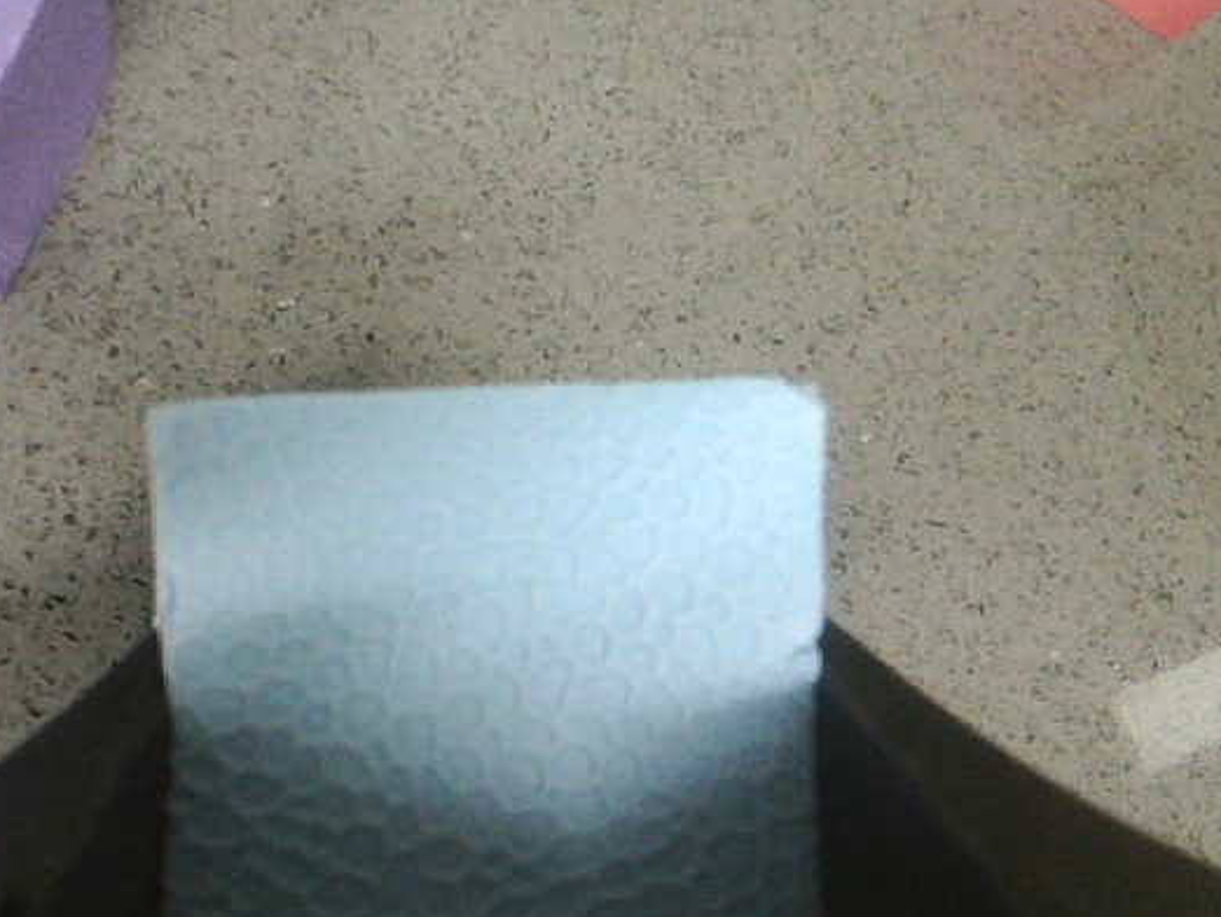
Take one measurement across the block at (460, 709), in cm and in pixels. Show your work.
True size ~ 5.5 cm
Endpoints: (174, 709), (812, 709)
Size in pixels = 812 - 174 = 638 px
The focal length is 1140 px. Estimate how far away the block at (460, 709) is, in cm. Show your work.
Distance from the camera = focal length * true size / size in pixels = 1140 * 5.5 / 638 = 9.8 cm
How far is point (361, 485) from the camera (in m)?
0.099
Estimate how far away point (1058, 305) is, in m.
0.319
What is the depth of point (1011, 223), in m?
0.322
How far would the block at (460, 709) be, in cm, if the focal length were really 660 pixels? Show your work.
Distance from the camera = focal length * true size / size in pixels = 660 * 5.5 / 638 = 5.7 cm
